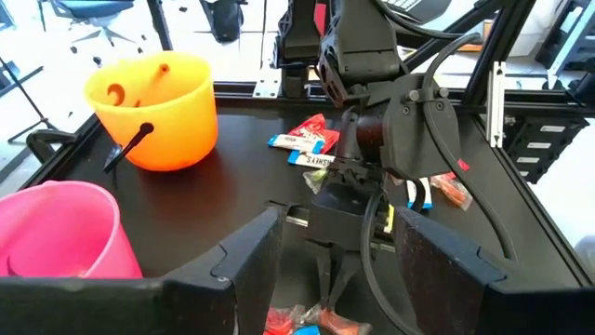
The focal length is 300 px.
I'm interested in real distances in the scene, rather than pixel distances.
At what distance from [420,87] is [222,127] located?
415mm

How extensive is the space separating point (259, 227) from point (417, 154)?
0.165m

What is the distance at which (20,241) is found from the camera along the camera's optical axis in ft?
0.995

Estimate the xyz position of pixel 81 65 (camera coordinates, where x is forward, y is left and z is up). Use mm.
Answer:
(2619, 1925, 922)

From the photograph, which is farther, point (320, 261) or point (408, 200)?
point (408, 200)

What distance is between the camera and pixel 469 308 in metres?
0.063

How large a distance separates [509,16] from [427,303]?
57.3 centimetres

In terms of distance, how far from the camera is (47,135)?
49.2 cm

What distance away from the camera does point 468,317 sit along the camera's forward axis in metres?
0.063

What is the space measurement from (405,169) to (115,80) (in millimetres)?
459

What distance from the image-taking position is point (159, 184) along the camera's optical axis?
17.98 inches

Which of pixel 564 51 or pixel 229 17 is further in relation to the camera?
pixel 229 17

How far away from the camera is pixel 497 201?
0.438 m

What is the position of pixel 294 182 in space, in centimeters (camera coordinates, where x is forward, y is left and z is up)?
(46.1, 0.9, -1.9)

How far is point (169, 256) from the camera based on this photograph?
1.216 ft

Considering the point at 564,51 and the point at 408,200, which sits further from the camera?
the point at 564,51

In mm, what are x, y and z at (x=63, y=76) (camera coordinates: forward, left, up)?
(2465, 1959, 775)

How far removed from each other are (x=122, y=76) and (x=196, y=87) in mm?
112

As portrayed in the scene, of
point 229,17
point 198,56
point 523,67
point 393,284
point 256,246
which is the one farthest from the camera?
point 229,17

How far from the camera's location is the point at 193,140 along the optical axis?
438 millimetres

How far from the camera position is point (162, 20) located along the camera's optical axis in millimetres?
1912

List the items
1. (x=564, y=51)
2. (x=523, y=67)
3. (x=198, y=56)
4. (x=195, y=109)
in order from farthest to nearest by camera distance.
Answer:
(x=523, y=67), (x=564, y=51), (x=198, y=56), (x=195, y=109)

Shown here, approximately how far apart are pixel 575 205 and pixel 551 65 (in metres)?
1.564
